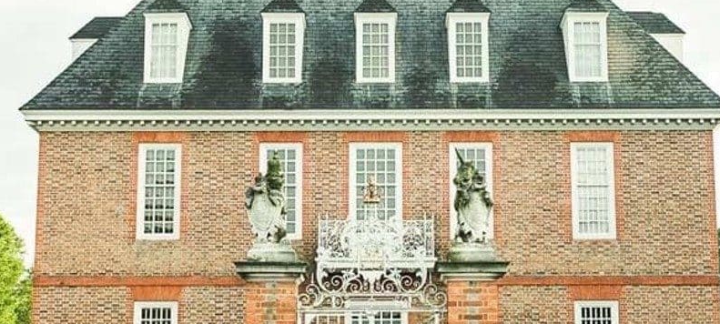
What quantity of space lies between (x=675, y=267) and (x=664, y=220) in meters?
0.89

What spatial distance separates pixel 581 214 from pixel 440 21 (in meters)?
4.96

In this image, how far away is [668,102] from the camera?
24.2 meters

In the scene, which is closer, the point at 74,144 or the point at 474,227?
the point at 474,227

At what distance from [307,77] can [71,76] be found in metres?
4.55

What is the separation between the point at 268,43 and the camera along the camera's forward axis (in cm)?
2516

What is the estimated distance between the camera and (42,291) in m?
23.7

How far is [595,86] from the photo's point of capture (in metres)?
24.7

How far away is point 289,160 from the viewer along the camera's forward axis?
24385mm

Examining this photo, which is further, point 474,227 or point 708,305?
point 708,305

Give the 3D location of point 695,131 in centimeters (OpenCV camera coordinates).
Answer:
(634, -58, 2420)

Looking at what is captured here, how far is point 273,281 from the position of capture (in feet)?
40.0

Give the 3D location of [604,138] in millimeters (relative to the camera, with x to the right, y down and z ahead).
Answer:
(4634, -440, 24291)

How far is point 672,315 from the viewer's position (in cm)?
2359

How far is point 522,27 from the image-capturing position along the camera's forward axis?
25.9 metres

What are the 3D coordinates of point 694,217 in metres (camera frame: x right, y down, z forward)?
(6.25, 1.03, 23.91)

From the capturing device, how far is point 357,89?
24.8 metres

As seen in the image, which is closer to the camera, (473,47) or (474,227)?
(474,227)

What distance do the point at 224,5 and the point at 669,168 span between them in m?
9.51

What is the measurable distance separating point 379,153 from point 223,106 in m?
3.07

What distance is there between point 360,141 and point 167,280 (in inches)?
175
